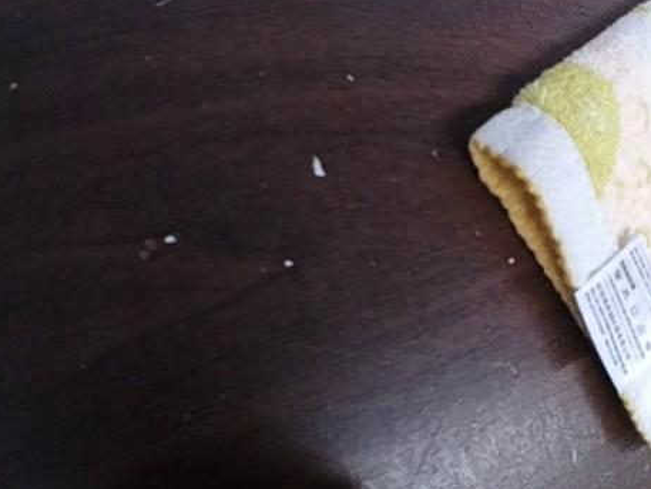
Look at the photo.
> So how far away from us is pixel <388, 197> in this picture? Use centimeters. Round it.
11 cm
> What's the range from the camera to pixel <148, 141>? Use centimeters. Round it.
9 cm
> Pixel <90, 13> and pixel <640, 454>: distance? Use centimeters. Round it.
19 cm
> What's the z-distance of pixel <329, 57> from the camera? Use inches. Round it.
4 in
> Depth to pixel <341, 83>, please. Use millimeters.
107 mm
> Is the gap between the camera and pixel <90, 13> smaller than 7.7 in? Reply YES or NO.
YES
